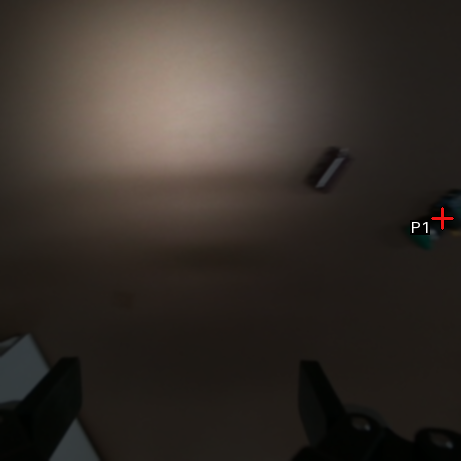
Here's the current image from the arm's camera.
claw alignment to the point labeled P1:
Right by 28.4cm; up by 4.3cm
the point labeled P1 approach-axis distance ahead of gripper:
28.5cm
